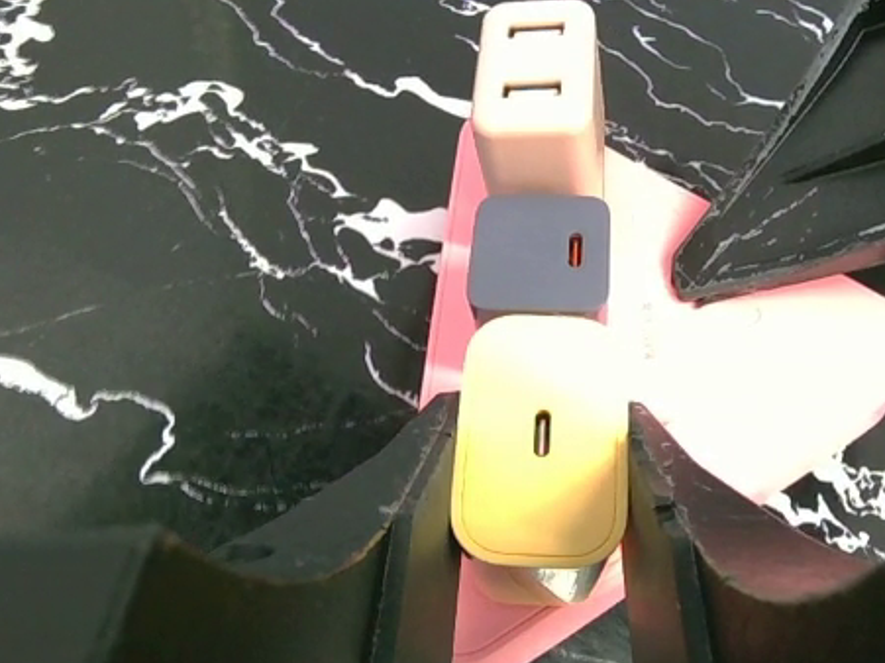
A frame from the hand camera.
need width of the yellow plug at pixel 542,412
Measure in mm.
27 millimeters
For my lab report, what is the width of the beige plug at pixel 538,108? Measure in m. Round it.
0.03 meters
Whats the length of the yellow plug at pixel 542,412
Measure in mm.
42 millimeters
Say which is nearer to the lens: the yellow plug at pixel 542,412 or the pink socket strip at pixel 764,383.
The yellow plug
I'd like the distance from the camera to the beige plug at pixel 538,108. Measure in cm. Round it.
16 centimeters
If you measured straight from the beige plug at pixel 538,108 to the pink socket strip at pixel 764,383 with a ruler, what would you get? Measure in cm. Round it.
8 centimeters
